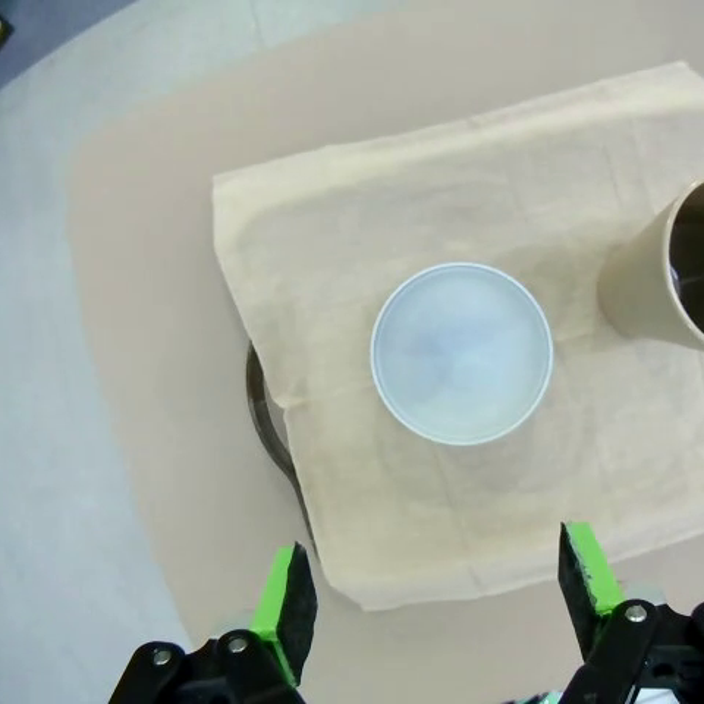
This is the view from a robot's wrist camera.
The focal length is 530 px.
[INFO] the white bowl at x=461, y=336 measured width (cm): 11.9
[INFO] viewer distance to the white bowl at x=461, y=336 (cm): 35.4
